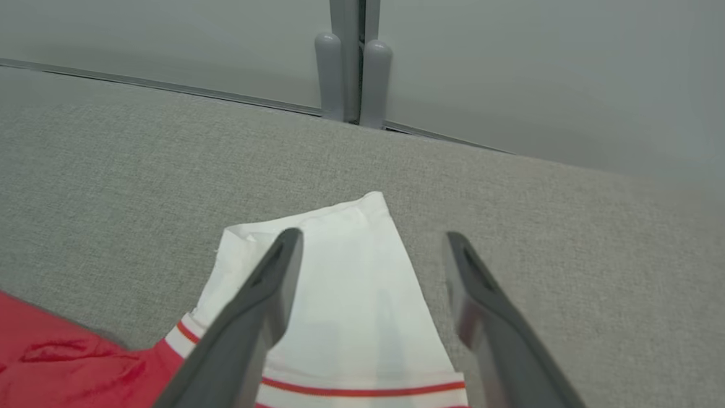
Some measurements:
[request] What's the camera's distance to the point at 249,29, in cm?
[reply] 50.9 cm.
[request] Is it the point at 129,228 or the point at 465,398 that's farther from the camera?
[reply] The point at 129,228.
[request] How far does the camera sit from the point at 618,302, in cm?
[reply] 21.0 cm.
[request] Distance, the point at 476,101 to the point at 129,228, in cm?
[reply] 47.7 cm.
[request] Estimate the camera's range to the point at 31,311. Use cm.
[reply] 19.2 cm.
